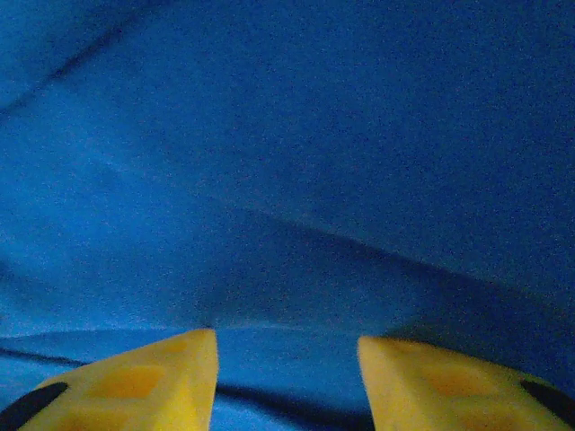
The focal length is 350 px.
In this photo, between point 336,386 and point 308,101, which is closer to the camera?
point 308,101

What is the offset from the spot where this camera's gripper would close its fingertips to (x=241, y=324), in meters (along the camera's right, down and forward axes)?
(-0.014, -0.005, 0.000)

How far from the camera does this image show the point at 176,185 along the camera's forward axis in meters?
0.074

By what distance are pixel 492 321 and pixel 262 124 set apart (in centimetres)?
6.0

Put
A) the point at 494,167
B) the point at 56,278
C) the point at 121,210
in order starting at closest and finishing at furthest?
the point at 494,167 < the point at 121,210 < the point at 56,278

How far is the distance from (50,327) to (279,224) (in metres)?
0.097

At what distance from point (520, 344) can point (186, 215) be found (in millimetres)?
76

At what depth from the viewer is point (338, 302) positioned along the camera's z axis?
0.264 feet

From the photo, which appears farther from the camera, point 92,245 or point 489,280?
point 92,245

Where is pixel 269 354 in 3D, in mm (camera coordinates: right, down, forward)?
(-6, 40, 100)

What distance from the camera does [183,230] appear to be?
3.20 inches

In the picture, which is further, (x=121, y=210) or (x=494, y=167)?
(x=121, y=210)

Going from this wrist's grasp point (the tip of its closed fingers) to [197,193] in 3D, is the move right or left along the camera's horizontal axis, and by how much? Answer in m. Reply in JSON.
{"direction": "left", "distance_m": 0.020}

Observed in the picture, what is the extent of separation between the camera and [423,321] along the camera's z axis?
7.6 cm

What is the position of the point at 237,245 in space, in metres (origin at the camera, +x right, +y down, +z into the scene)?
(-0.012, 0.008, 0.080)

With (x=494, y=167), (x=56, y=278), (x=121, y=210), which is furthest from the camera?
(x=56, y=278)

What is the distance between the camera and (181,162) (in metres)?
0.071

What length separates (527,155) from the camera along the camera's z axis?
5.1 cm

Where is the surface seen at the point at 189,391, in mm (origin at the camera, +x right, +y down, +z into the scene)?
(-21, 36, 70)

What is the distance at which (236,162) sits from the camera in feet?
0.223

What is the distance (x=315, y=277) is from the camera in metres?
0.079

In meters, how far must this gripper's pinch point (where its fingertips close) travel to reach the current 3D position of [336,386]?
0.020

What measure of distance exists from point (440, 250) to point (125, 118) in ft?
0.215

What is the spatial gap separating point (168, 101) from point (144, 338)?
0.276 feet

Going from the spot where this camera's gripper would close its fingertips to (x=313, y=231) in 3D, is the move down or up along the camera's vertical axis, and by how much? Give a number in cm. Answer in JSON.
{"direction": "up", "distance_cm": 3.1}

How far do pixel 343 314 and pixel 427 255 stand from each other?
2.5 centimetres

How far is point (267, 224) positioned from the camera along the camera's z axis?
7.6 centimetres
